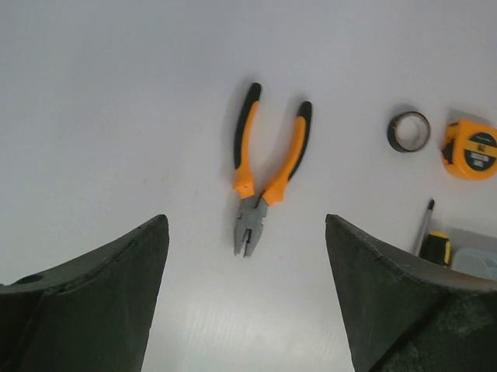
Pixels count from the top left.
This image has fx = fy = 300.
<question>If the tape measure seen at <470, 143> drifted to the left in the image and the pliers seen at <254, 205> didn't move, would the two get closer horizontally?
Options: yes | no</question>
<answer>yes</answer>
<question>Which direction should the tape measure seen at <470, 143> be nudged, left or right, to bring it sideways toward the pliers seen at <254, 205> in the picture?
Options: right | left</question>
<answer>left</answer>
